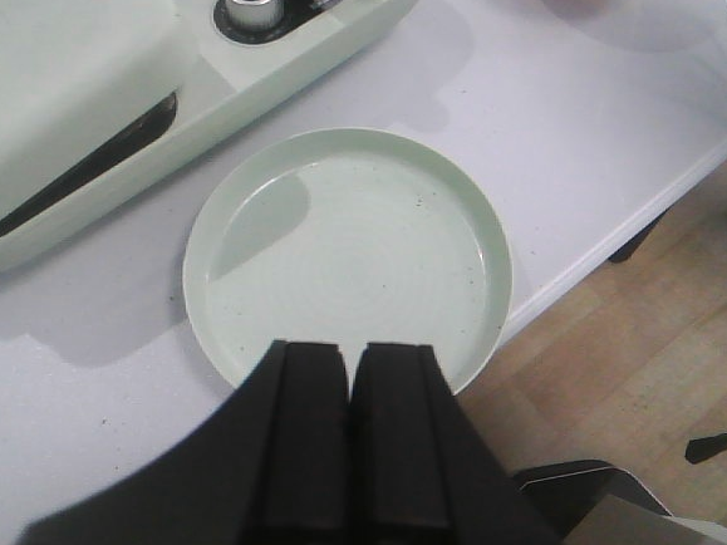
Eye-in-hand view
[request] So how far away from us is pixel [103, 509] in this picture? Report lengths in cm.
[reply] 6.7 cm
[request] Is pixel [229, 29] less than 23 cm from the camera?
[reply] nope
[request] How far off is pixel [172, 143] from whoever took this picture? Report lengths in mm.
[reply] 337 mm
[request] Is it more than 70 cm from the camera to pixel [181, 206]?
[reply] nope
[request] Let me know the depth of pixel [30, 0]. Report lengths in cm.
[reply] 29.3 cm
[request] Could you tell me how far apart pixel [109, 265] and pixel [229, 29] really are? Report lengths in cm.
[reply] 15.7 cm
